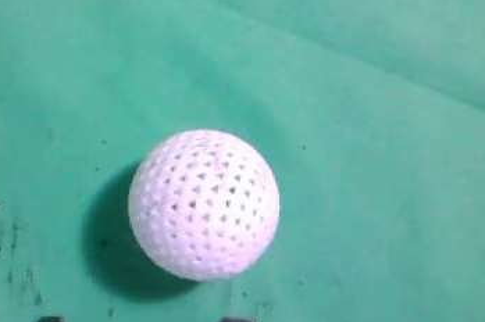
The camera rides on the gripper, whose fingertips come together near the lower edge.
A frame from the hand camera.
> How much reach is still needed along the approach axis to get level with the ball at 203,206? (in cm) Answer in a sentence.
In the pointing direction, the distance still to close between the jaws and the ball at 203,206 is 5.2 cm.
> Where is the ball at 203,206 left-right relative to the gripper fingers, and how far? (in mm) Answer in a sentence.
To be in line with the ball at 203,206, the fingertips should slide 18 mm right.
